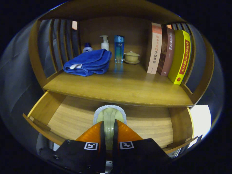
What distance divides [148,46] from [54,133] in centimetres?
64.3

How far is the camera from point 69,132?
203 millimetres

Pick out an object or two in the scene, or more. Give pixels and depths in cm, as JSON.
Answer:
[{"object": "folded blue towel", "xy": [88, 63], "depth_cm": 27.6}, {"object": "saucer", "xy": [131, 63], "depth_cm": 41.1}, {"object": "tall blue bottle", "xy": [118, 49], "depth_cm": 38.8}, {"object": "small blue-capped bottle", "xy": [87, 48], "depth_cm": 40.9}, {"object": "countertop", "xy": [120, 87], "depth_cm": 23.6}, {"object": "white pump bottle", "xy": [105, 43], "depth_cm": 39.2}]

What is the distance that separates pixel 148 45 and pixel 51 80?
1.700 feet

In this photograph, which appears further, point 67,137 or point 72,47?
point 72,47

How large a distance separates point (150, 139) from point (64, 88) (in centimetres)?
26.9

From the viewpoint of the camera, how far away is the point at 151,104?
0.597 ft

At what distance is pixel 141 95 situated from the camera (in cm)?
20.5

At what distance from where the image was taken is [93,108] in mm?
302

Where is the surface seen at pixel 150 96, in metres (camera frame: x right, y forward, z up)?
(0.095, 0.204, -0.029)

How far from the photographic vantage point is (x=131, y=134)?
3.45 inches

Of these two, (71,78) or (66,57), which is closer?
(71,78)

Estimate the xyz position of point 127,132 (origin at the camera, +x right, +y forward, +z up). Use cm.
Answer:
(1.8, 9.2, -7.2)

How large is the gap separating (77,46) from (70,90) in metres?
0.392

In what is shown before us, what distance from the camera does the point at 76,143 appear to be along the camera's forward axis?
5.3 cm

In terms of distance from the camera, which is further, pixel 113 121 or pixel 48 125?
pixel 48 125

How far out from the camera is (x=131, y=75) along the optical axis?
1.007ft

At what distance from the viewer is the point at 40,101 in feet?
0.614
